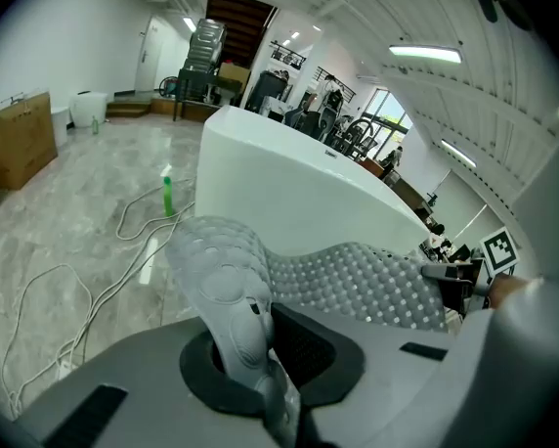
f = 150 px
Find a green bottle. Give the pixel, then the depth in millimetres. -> (166, 196), 591 mm
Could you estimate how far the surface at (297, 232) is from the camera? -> ~415 mm
